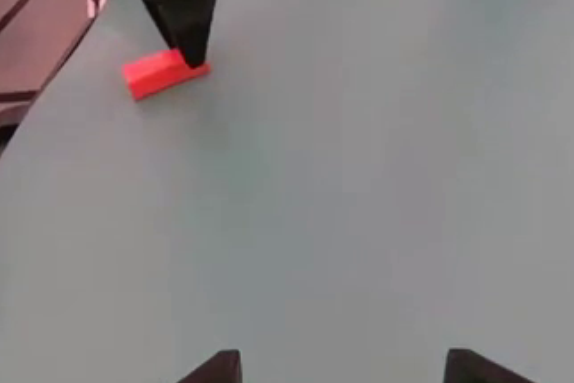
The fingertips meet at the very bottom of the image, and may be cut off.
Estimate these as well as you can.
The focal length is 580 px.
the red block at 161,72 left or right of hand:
left
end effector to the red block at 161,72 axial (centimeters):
32.7
